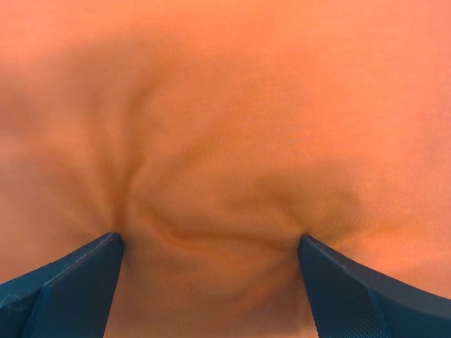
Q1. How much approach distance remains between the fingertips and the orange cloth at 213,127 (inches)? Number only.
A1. 1.1

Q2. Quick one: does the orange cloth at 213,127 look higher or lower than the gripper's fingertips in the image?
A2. higher

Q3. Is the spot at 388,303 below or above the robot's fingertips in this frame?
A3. below

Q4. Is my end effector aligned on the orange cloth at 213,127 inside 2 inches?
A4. yes

